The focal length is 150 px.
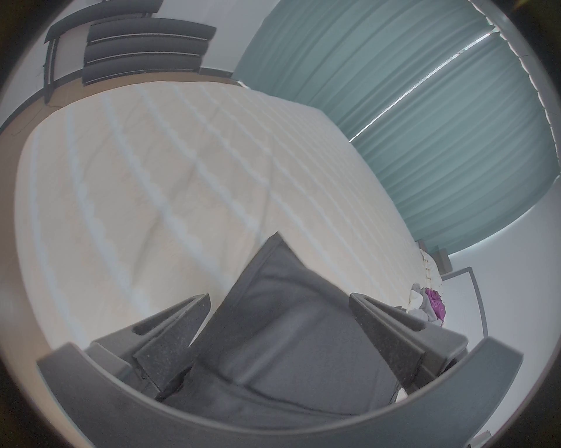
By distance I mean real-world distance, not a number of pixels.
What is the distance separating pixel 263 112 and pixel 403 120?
1.328 meters

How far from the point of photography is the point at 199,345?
111 mm

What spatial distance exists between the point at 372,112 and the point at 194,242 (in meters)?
1.599

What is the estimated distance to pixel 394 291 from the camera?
397 millimetres

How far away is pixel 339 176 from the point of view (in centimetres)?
49.0

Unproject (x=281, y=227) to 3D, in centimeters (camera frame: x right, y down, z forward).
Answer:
(0.3, 0.6, 23.9)

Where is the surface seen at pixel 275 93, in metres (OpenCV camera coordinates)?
(-0.052, -1.457, 1.359)

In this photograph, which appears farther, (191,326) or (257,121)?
(257,121)

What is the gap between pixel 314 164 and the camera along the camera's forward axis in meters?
0.407

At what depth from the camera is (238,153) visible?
0.258m

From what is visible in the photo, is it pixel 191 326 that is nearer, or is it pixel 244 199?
pixel 191 326

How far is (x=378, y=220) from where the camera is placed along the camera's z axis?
1.816 ft

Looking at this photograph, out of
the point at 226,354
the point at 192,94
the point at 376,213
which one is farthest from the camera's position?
the point at 376,213

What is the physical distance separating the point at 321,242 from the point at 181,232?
0.757 feet

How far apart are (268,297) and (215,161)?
214 millimetres

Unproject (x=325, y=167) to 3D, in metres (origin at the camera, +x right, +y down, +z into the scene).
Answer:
(0.139, -0.175, 0.443)

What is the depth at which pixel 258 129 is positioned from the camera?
331mm

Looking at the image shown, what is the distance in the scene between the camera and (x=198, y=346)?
11.0cm

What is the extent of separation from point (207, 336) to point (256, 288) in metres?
0.076

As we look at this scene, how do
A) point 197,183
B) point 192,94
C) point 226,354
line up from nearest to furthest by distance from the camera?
point 226,354 < point 197,183 < point 192,94

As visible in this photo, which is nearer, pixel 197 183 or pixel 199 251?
pixel 199 251

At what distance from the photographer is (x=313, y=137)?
532 millimetres

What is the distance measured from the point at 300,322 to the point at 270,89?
2.035m
